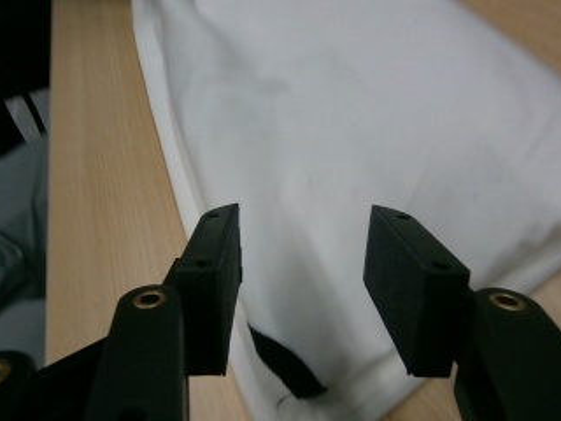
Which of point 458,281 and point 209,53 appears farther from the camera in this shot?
point 209,53

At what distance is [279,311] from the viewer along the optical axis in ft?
0.489

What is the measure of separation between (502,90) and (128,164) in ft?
0.669

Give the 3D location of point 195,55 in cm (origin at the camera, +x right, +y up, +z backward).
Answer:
(-6.1, 11.1, -26.9)

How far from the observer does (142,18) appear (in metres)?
0.316

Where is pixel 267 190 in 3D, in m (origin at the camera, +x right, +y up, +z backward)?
(-0.007, 0.010, -0.186)

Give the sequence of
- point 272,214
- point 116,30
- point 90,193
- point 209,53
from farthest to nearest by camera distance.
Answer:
point 116,30, point 209,53, point 90,193, point 272,214

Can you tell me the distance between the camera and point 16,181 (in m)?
0.370

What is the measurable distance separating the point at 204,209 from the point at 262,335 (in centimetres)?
7.1

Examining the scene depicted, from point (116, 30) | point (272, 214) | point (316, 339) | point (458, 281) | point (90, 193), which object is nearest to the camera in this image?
point (458, 281)

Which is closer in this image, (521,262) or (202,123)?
(521,262)

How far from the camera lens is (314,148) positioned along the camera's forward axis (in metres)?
0.197

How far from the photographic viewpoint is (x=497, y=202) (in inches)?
6.32

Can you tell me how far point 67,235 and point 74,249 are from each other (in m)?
0.012

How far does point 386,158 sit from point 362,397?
10.6cm

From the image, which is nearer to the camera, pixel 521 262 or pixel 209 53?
pixel 521 262

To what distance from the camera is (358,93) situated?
21.4 centimetres

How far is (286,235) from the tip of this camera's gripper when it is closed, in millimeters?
57

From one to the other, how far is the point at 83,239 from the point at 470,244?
0.587ft

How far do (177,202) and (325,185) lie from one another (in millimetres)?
75

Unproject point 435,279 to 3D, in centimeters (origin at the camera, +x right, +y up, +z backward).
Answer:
(2.8, -1.3, -7.0)

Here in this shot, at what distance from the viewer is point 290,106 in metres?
0.219

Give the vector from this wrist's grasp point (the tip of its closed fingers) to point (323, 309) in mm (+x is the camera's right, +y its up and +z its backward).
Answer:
(11, -31, -34)

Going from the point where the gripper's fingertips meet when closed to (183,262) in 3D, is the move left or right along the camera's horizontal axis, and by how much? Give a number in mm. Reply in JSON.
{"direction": "left", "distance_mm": 25}

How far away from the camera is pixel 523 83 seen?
19.6cm

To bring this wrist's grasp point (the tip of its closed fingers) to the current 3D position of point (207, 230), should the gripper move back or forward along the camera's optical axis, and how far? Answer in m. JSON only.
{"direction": "back", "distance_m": 0.024}

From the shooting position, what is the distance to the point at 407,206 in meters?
0.167
